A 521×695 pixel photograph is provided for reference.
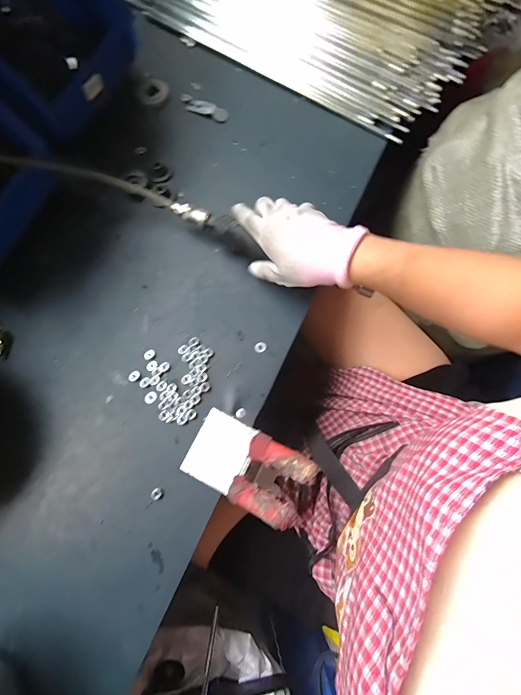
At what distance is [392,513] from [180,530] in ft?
0.746

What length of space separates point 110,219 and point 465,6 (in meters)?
0.620

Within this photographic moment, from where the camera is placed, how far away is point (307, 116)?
0.487 metres

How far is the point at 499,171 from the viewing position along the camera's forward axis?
1.337 feet

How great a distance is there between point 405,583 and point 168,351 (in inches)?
12.54

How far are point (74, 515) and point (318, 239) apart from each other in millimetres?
389

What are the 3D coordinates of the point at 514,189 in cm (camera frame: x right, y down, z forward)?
(30.3, -18.8, 39.5)

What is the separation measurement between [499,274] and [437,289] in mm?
49

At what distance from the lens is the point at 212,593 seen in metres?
0.533

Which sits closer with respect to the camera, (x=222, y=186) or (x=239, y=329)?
(x=239, y=329)

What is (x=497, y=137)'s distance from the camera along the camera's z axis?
0.415 meters

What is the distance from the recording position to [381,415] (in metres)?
0.450

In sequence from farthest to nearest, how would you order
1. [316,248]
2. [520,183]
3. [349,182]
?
[349,182], [520,183], [316,248]

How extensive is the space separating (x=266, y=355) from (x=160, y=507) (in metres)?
0.206

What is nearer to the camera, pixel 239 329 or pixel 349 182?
pixel 239 329

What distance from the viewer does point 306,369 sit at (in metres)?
0.849

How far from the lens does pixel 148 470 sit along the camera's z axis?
0.372 metres

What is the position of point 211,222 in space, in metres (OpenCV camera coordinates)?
(-0.061, -0.156, 0.415)

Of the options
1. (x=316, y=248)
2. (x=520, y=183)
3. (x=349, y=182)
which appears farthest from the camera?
(x=349, y=182)

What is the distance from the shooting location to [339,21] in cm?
48.8

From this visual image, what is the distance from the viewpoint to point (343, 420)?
50.0 centimetres

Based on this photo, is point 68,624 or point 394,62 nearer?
point 68,624

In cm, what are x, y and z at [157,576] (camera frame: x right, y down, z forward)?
(-10.8, 24.0, 34.8)
